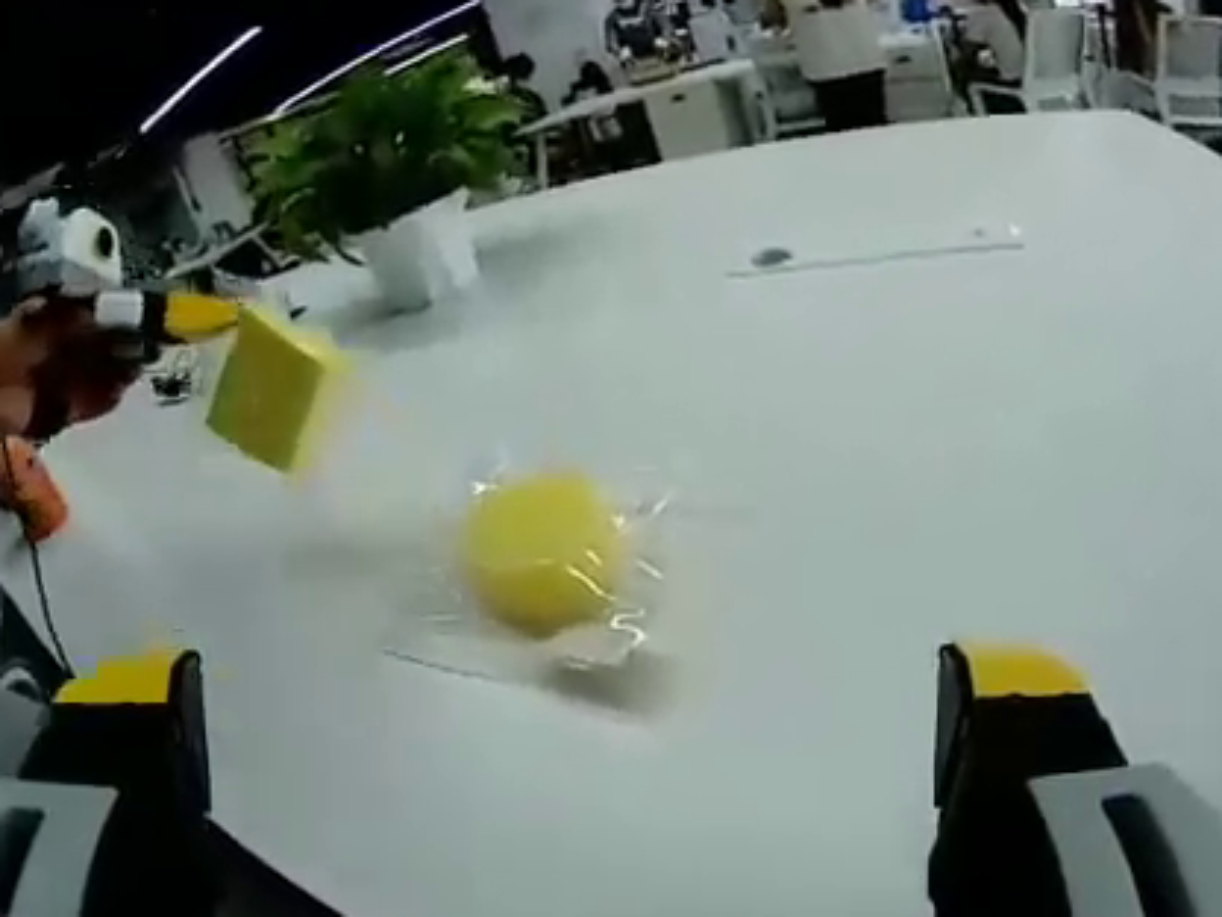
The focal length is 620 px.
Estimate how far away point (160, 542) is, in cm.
50.0
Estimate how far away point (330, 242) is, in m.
0.768
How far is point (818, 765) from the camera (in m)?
0.182
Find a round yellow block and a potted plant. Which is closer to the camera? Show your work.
Round yellow block: at (544, 551), depth ~ 28.1 cm
Potted plant: at (368, 174), depth ~ 69.9 cm
Comparison: 28.1 < 69.9
Answer: round yellow block
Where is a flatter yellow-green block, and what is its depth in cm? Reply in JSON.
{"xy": [283, 374], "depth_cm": 33.7}
